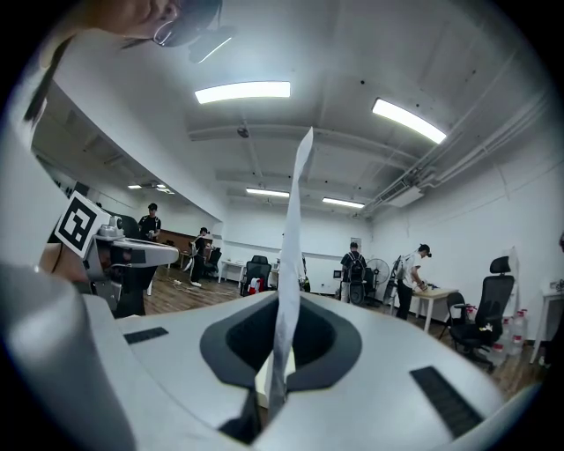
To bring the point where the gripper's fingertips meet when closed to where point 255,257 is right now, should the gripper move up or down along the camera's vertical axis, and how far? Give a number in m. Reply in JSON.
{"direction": "down", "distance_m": 0.623}

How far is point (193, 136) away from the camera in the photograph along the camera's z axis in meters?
2.533

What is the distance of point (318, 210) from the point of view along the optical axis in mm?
5008

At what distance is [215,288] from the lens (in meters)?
3.382

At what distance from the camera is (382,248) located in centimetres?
387.8

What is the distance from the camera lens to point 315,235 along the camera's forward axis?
15.794 feet

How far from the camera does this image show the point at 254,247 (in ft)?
15.956

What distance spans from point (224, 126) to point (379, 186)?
14.261 feet

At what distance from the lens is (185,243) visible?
4.812m

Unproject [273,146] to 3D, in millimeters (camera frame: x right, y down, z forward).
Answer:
(-259, -1882, 2865)

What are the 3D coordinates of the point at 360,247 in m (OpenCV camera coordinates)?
(2.874, 0.815, 4.601)

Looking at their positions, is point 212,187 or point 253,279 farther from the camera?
point 212,187

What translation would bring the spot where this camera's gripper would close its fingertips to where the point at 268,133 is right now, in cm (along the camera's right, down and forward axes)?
(-33.7, -202.0, 237.0)

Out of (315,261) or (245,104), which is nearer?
(245,104)

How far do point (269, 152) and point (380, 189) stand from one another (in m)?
3.430

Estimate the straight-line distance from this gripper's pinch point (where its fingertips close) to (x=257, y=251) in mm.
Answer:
4902

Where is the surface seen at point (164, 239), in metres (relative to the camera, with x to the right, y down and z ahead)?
(-5.462, 0.582, 4.838)

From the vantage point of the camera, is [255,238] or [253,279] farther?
[255,238]

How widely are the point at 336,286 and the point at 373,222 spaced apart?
2.818m

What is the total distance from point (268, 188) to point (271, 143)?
5.109ft

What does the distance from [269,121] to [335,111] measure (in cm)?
130.6

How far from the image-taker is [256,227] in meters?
4.974

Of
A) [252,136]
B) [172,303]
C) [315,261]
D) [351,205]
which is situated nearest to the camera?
[172,303]

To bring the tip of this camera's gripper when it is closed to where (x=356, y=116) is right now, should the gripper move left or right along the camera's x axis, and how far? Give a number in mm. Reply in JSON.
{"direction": "right", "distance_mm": 1344}

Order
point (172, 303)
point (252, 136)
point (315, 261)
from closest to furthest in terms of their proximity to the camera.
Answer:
1. point (172, 303)
2. point (252, 136)
3. point (315, 261)

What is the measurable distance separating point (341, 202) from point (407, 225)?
2038 millimetres

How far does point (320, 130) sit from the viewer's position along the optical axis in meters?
2.180
